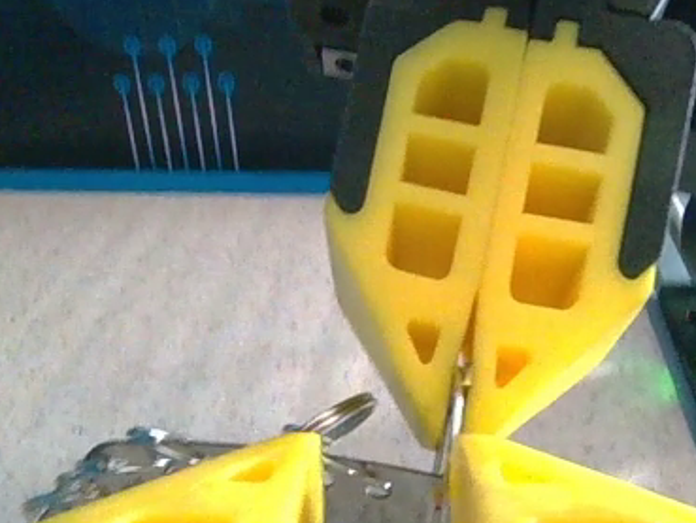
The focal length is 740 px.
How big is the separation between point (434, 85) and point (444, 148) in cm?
1.1

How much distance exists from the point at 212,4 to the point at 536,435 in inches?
19.34

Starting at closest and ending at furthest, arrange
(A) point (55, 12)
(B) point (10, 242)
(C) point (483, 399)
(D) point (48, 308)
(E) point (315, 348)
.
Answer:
(C) point (483, 399)
(E) point (315, 348)
(D) point (48, 308)
(B) point (10, 242)
(A) point (55, 12)

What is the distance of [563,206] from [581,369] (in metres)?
0.025

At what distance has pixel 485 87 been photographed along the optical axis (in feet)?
0.380

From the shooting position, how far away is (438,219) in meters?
0.110

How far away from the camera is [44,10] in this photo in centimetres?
71.3

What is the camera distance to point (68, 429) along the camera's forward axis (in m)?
0.454

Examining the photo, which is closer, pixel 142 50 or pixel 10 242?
pixel 10 242

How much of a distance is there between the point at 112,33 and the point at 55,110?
114 millimetres

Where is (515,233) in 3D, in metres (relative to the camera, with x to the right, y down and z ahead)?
(0.025, -0.004, 0.107)

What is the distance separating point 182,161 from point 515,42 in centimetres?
70.3

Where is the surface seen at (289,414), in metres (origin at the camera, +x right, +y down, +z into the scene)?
(-0.035, 0.091, 0.452)

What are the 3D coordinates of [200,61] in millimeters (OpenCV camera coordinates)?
(-145, -198, 718)

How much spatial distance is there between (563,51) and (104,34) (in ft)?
2.275

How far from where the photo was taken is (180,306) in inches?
21.94

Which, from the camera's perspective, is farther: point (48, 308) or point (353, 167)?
point (48, 308)

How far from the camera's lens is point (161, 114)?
75.5 centimetres

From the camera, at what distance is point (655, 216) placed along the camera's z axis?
0.352ft

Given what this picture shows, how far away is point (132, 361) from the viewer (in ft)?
1.661

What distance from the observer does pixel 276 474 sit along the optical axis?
0.264 feet

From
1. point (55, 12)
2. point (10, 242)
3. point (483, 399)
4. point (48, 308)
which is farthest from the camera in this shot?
point (55, 12)

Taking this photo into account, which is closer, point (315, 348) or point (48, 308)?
point (315, 348)
